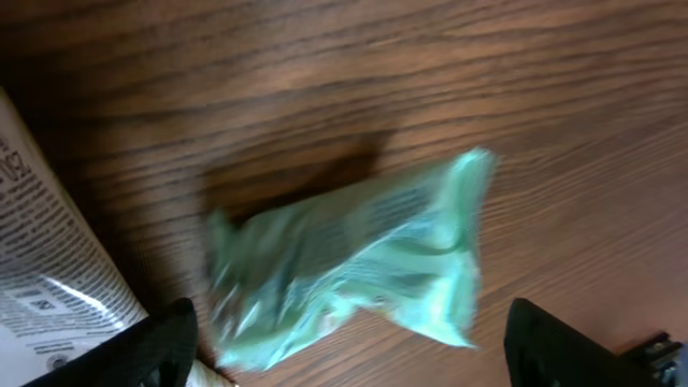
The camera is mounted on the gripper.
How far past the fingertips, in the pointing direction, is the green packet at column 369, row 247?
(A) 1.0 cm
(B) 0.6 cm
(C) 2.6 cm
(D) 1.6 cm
(C)
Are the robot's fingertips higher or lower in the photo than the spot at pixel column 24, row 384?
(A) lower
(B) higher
(B)
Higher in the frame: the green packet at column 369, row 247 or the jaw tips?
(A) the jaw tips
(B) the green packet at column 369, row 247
(B)
